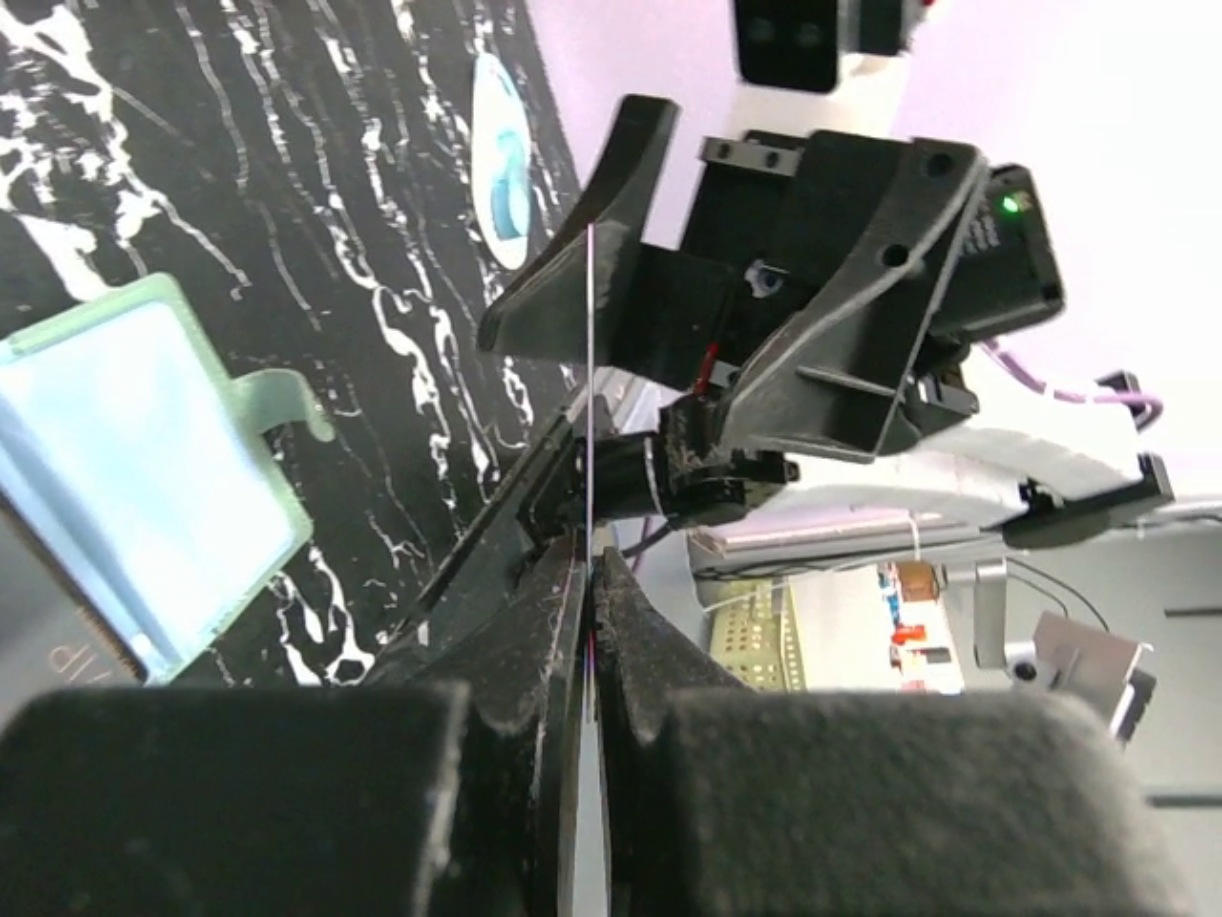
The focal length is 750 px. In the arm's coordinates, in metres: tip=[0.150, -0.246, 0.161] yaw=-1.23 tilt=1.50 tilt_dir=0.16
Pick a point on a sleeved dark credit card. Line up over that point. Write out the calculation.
Sleeved dark credit card: at (58, 644)
Going straight down, the gripper lands at: (85, 625)
Error right in the picture ~ -0.006 m
Error up in the picture ~ -0.007 m
Picture right, in the arm's axes = (cos(yaw), sin(yaw)) = (cos(-1.23), sin(-1.23)) = (0.334, -0.942)
Picture up, in the arm's axes = (-sin(yaw), cos(yaw)) = (0.942, 0.334)
Move = error right * picture right + error up * picture up = -0.006 * (0.334, -0.942) + (-0.007) * (0.942, 0.334) = (-0.009, 0.003) m
New position = tip + move = (0.150, -0.246) + (-0.009, 0.003) = (0.141, -0.243) m
Length of the move = sqrt((-0.009)**2 + 0.003**2) = 0.009 m
Lined up to begin with (within 0.02 m)? 0.009 < 0.02, so yes
